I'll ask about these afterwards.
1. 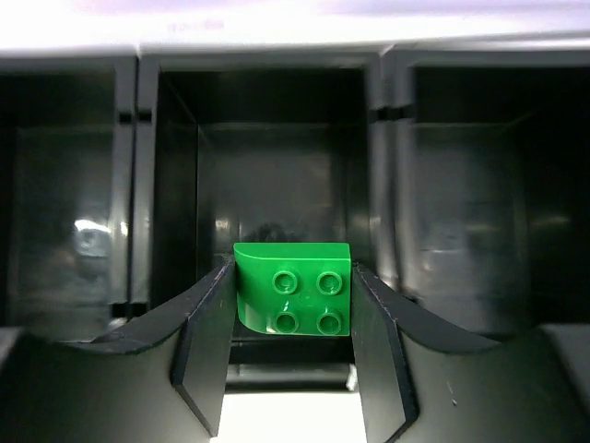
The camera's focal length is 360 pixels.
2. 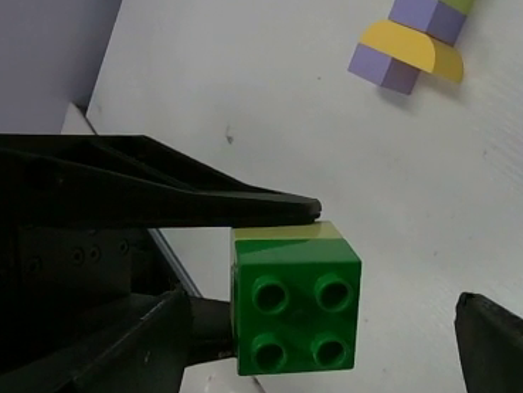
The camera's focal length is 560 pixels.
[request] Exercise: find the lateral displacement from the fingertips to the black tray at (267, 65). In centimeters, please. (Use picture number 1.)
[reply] Left: 1.2 centimetres.
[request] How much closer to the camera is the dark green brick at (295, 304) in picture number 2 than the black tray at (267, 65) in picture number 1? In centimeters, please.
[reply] 3.4 centimetres.
